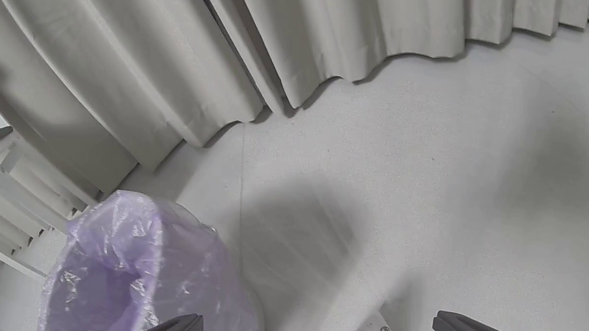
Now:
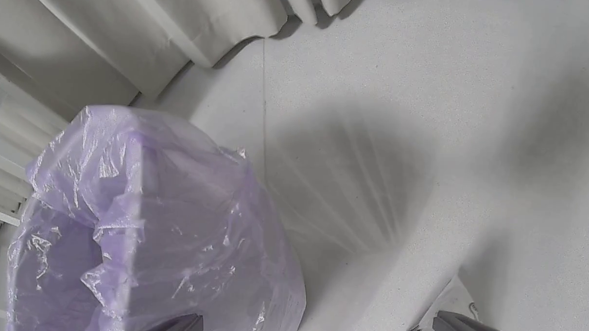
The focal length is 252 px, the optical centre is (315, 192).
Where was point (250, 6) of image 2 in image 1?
[232, 98]
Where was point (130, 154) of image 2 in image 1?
[155, 225]
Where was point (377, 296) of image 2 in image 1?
[321, 328]
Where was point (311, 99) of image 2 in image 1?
[277, 178]
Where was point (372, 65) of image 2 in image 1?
[325, 148]
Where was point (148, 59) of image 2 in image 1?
[149, 136]
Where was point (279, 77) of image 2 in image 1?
[254, 158]
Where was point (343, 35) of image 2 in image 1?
[305, 123]
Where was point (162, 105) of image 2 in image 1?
[158, 177]
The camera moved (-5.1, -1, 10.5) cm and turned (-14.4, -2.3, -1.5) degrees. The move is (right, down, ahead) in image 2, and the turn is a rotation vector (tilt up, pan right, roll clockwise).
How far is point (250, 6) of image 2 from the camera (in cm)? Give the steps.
Match in image 1: (232, 98)
Lens distortion: too large to triangulate
Depth ~ 43.6 cm
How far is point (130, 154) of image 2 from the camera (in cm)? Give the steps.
Match in image 1: (155, 225)
Lens distortion: too large to triangulate
Depth ~ 10.4 cm
